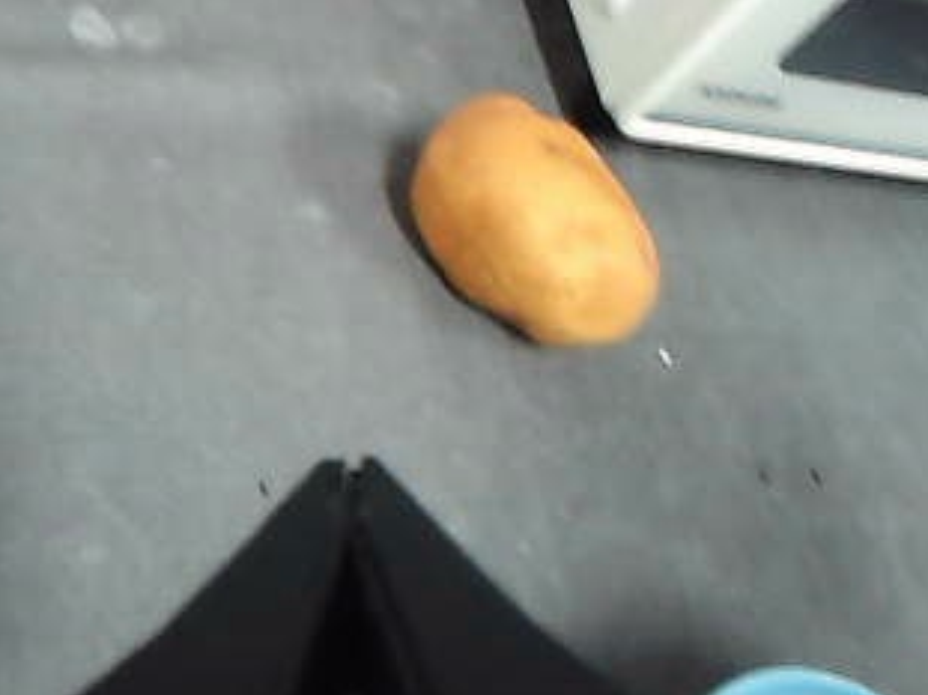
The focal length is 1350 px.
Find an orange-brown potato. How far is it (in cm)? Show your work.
Pixel: (535, 231)
Opposite edges: (446, 116), (616, 339)
Apparent size = sqrt((616 - 446)^2 + (339 - 116)^2) = 280 px
Actual size ≈ 9.3 cm
Distance from the camera = focal length * actual size / apparent size = 1350 * 9.3 / 280 = 44.8 cm
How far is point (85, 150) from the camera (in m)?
0.432
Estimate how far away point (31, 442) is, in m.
0.368
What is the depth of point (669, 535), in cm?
44.5
